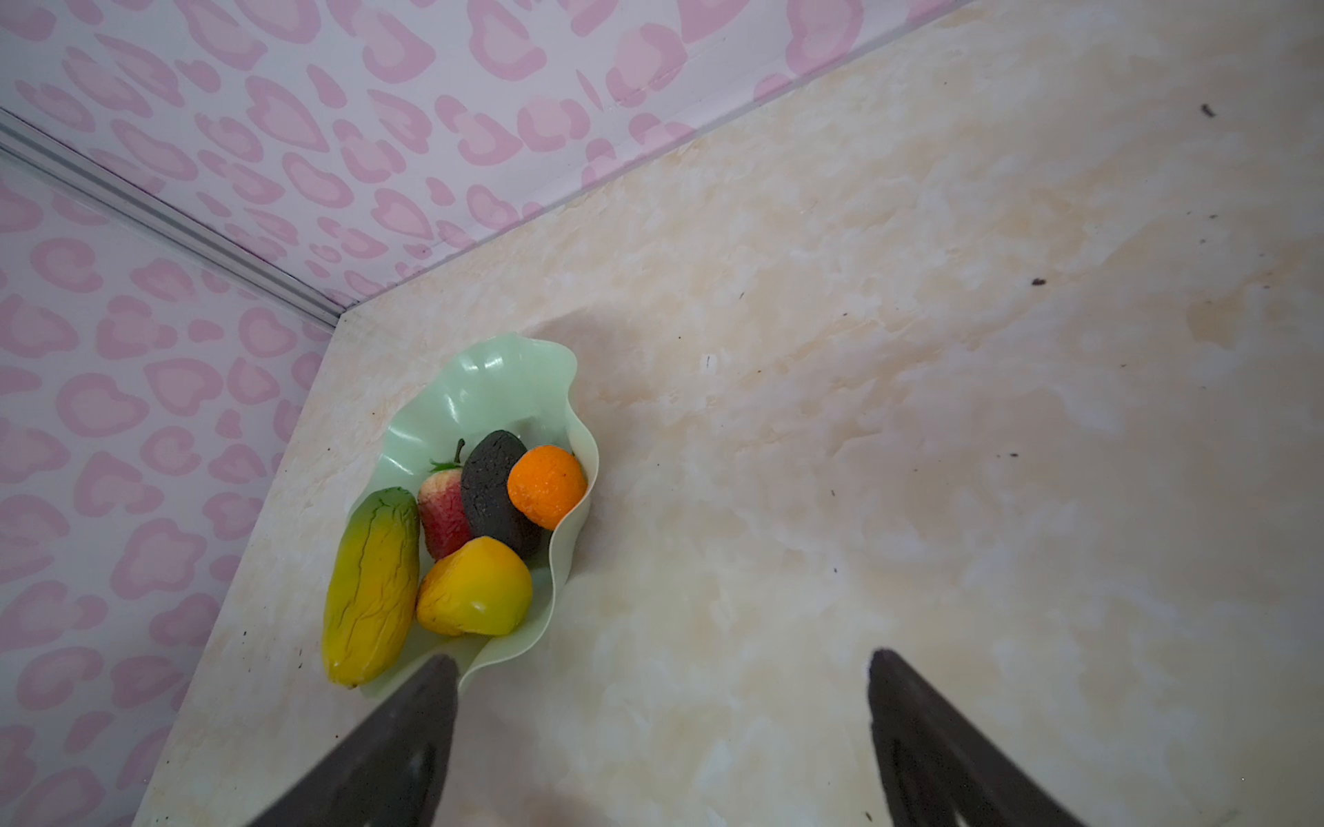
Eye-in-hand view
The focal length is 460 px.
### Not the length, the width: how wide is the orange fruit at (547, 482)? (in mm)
43 millimetres.

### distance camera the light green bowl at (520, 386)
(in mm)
341 millimetres.

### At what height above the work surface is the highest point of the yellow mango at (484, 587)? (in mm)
80 millimetres.

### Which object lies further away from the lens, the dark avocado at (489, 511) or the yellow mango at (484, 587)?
The dark avocado.

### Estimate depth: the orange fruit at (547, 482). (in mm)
270 millimetres.

